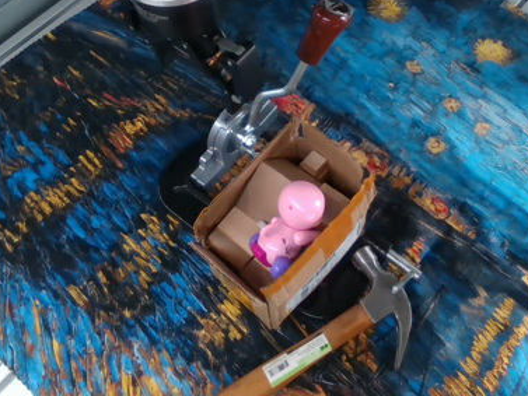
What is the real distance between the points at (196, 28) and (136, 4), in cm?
5.0
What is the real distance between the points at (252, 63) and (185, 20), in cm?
7.3
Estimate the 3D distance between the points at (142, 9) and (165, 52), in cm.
13.4
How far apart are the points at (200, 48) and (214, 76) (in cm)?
2.9
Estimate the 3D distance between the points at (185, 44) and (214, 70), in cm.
3.6
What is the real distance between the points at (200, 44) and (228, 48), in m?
0.028
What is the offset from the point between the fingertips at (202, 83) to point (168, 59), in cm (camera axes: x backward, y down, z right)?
-0.6, -2.5, -3.5
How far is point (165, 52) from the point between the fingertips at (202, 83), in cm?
4.7
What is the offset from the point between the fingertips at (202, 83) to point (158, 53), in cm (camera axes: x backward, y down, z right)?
1.3, -2.8, -4.0
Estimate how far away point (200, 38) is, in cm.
54.8
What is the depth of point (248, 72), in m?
0.562
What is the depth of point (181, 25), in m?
0.520
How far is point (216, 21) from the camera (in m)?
0.540
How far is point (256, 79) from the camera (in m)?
0.581
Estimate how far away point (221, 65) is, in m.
0.582
